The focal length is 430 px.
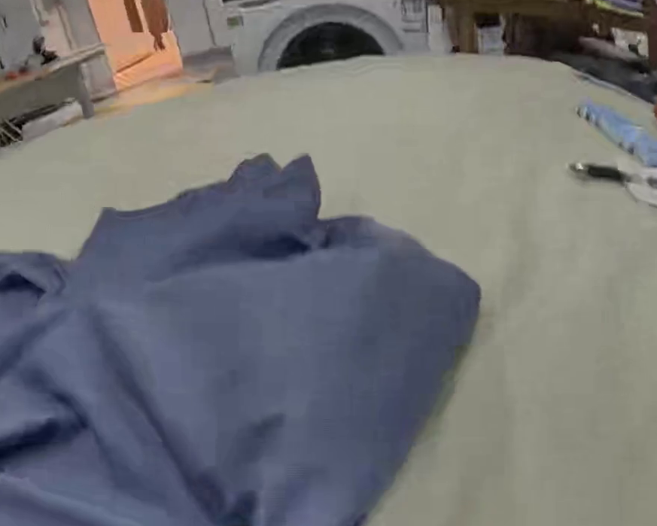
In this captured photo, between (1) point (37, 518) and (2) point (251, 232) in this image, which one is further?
(2) point (251, 232)

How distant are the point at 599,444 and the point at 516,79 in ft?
2.393

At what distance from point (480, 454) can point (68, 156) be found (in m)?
0.724

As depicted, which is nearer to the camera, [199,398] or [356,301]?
[199,398]

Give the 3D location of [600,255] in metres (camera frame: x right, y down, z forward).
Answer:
(0.181, -0.013, 0.253)

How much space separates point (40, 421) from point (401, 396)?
164 millimetres

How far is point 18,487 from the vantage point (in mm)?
127

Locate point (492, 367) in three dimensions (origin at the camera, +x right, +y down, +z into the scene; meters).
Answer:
(0.077, 0.046, 0.187)

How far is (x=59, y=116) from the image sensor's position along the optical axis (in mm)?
3109

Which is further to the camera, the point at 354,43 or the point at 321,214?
the point at 354,43

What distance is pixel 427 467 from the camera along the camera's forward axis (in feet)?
0.493

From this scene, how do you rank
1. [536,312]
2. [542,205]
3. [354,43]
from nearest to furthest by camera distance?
[536,312] < [542,205] < [354,43]

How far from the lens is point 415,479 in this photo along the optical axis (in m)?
0.147

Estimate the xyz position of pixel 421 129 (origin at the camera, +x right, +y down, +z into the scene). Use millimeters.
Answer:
(104, -150, 464)

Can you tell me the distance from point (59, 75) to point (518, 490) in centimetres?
136.5

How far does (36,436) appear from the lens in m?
0.155

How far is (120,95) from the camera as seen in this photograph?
4.654 metres

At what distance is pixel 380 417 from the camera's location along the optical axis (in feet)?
0.514

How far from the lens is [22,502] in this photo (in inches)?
4.85

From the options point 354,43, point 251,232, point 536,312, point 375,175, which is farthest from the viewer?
point 354,43

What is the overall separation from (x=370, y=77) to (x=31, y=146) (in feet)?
2.482

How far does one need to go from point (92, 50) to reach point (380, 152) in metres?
1.168

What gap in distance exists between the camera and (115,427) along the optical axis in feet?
0.477
